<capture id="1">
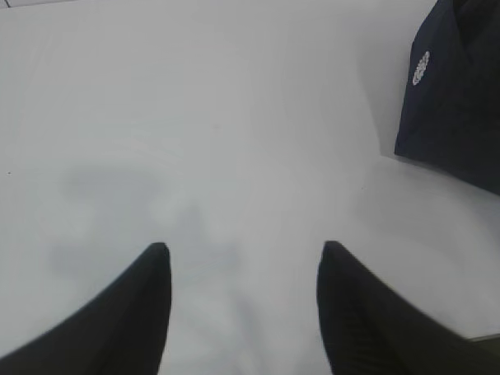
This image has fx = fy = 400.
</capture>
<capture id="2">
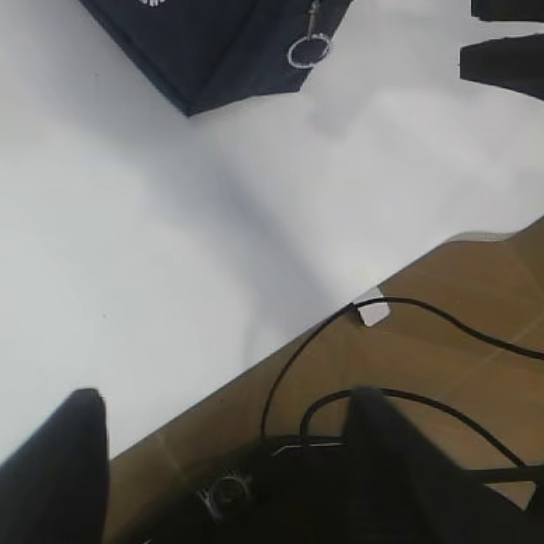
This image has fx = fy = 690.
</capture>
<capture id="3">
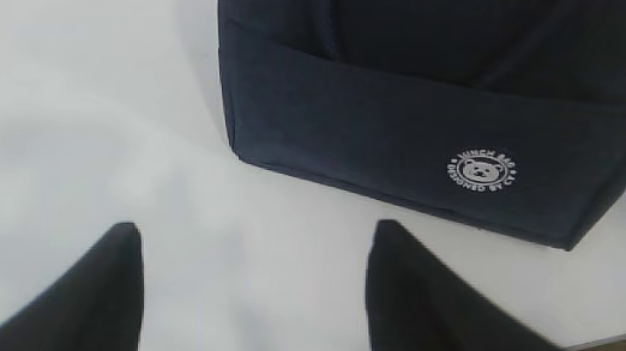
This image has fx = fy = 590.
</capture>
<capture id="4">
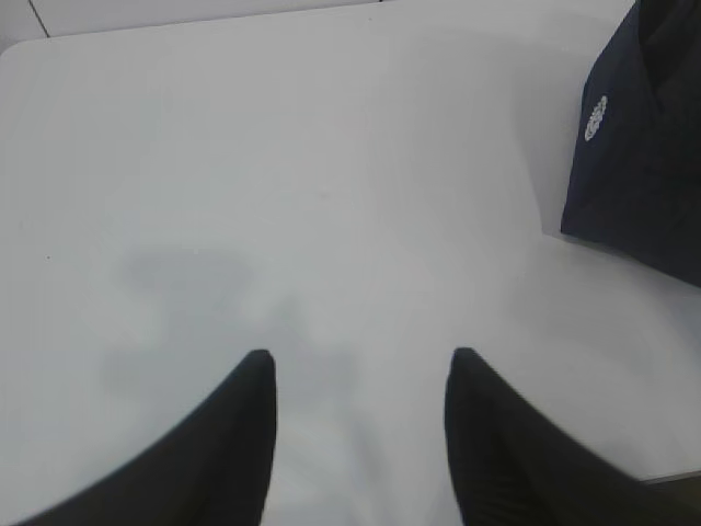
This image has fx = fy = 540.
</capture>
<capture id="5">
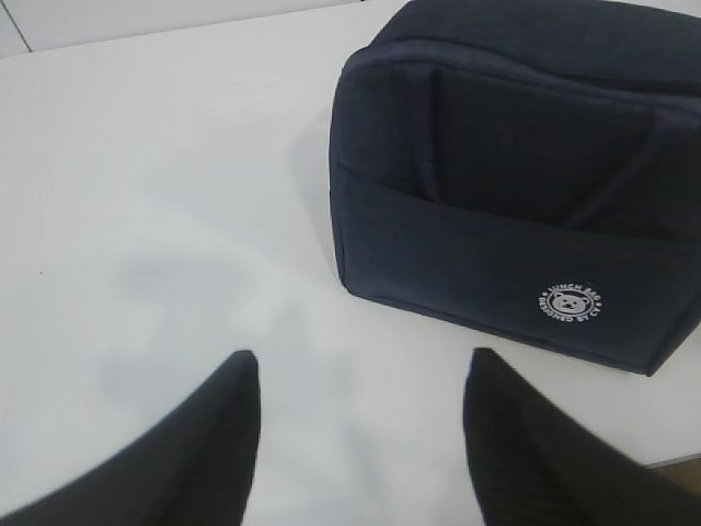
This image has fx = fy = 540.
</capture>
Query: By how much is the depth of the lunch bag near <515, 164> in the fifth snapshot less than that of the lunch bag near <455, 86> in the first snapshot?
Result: 6.3 cm
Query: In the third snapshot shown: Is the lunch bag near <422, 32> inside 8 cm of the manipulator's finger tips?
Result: no
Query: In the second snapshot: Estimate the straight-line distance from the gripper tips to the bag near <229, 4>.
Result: 32.5 cm
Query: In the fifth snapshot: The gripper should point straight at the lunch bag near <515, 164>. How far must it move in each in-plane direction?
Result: right 7.9 cm and up 1.3 cm
